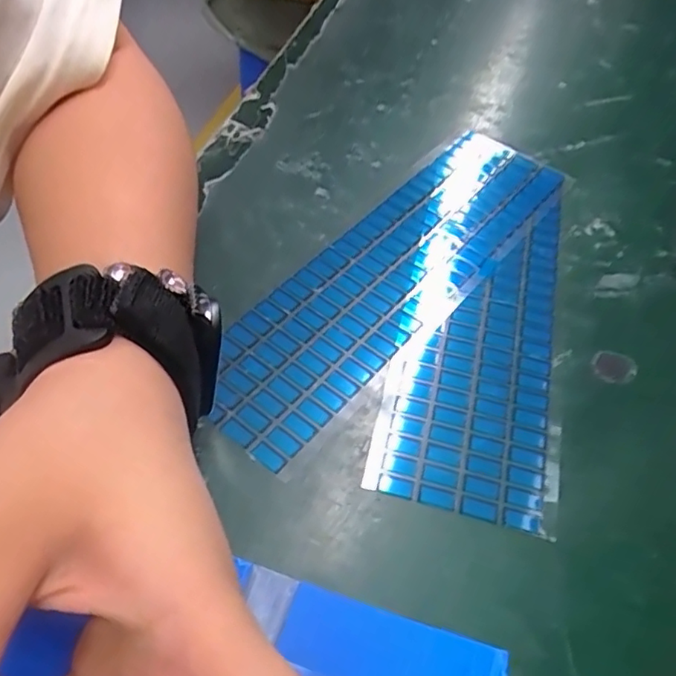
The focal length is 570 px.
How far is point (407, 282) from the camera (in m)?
0.28
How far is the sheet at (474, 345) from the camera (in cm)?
27.3
